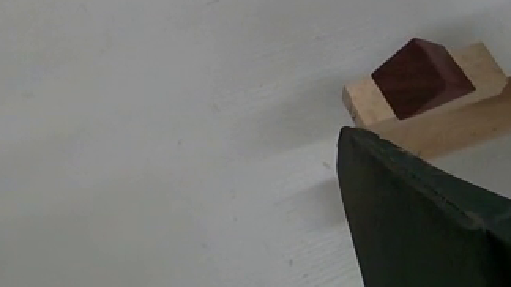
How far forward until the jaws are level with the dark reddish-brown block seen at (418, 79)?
about 9.9 centimetres

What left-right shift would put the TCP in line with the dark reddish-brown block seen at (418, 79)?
12.2 centimetres right

